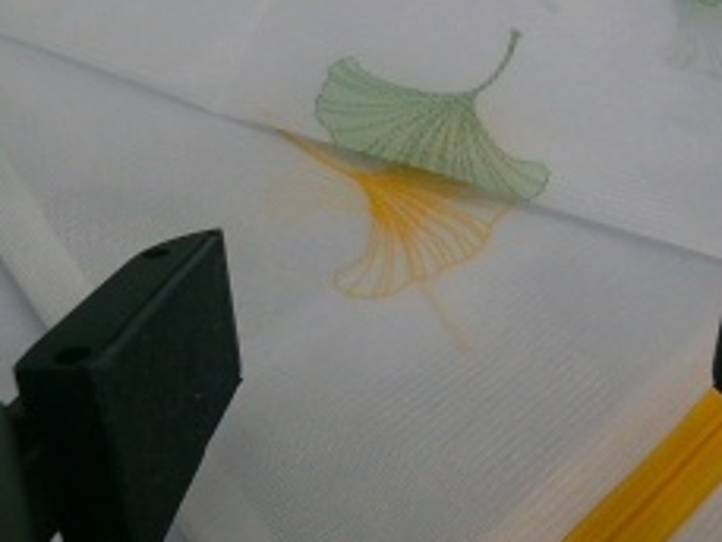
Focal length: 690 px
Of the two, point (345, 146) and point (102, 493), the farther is point (345, 146).
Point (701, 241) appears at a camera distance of 0.148 metres.
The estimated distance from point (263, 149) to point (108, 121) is 0.034 metres.
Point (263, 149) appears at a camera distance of 0.154 metres.
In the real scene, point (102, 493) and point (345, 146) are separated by 0.101 metres, point to point.
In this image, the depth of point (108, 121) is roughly 0.155 metres.
